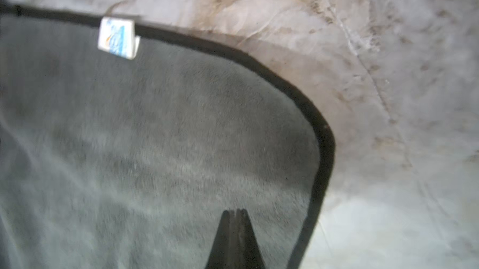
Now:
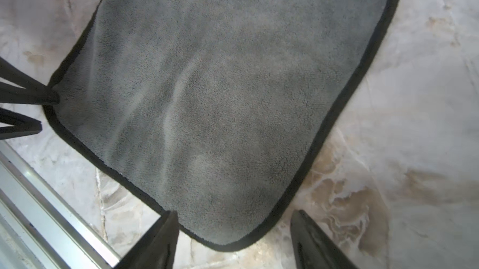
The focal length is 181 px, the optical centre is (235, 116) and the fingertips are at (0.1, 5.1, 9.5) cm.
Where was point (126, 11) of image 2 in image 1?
[28, 185]
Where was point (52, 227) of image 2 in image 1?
out of view
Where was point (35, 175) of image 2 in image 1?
out of view
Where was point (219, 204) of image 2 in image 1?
out of view
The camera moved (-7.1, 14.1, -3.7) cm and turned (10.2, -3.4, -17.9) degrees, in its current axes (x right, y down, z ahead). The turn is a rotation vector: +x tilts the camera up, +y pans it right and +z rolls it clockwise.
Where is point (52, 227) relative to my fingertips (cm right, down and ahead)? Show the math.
In image 1: out of view, so can't triangulate
Estimated depth ≈ 19.5 cm
Right of the camera ≈ -19.8 cm
Down from the camera ≈ 11.2 cm
Offset = (right, down, depth) - fingertips = (-19.8, 11.2, 19.5) - (0.1, 5.1, 9.5) = (-19.9, 6.1, 10.0) cm
Is that point where the fingertips would close? no
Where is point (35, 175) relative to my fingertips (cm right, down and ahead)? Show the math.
In image 1: out of view, so can't triangulate
Estimated depth ≈ 20.8 cm
Right of the camera ≈ -23.1 cm
Down from the camera ≈ 6.4 cm
Offset = (right, down, depth) - fingertips = (-23.1, 6.4, 20.8) - (0.1, 5.1, 9.5) = (-23.2, 1.3, 11.3) cm
Is that point where the fingertips would close? no
